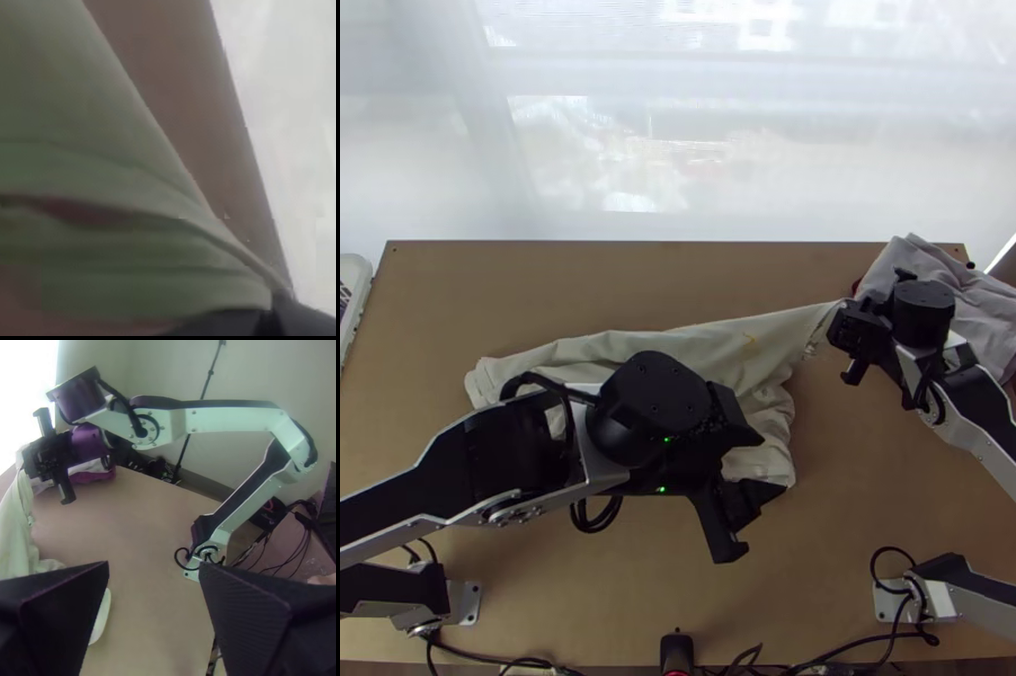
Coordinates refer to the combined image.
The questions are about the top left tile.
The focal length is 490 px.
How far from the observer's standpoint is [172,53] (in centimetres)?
40.5

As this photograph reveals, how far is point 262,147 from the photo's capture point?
19.14 inches

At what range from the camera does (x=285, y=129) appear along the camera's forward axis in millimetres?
530

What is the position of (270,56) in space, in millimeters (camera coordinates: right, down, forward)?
(115, -128, 542)

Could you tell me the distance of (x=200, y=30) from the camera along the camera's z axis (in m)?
0.437

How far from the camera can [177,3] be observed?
0.423 meters

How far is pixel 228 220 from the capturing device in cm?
40.8

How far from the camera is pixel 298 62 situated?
0.594 metres

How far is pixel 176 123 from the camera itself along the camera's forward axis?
0.390 metres

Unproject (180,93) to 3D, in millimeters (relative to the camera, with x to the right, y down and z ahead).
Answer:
(10, -61, 402)

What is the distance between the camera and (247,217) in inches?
16.79
